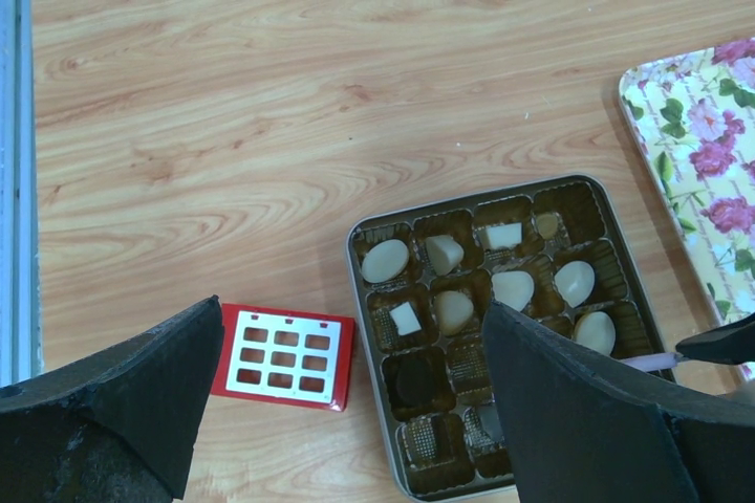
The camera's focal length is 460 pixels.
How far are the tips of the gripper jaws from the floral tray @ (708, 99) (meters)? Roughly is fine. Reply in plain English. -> The floral tray @ (708, 99) sits 0.40 meters from the gripper's fingertips.
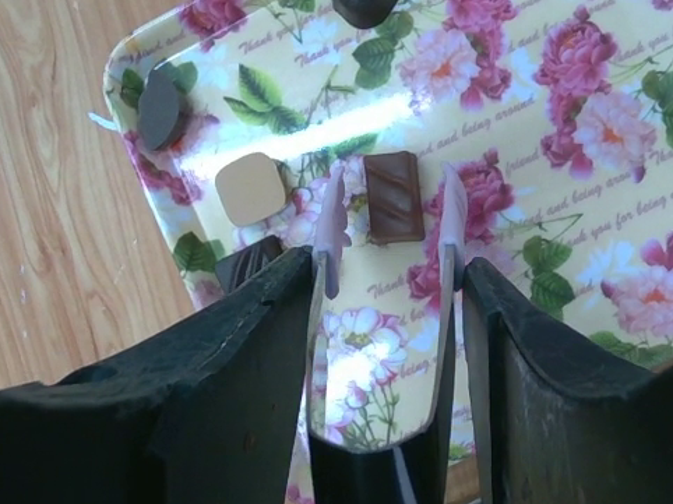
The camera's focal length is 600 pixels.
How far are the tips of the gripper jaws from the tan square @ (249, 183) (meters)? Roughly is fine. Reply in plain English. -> The tan square @ (249, 183) sits 0.12 meters from the gripper's fingertips.
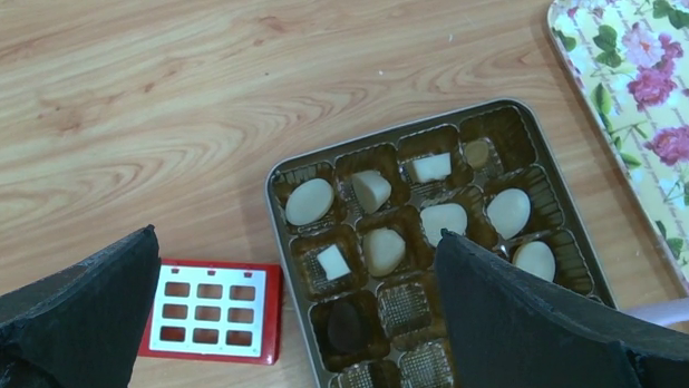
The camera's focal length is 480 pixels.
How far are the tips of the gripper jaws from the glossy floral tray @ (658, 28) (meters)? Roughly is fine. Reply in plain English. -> The glossy floral tray @ (658, 28) sits 0.39 meters from the gripper's fingertips.
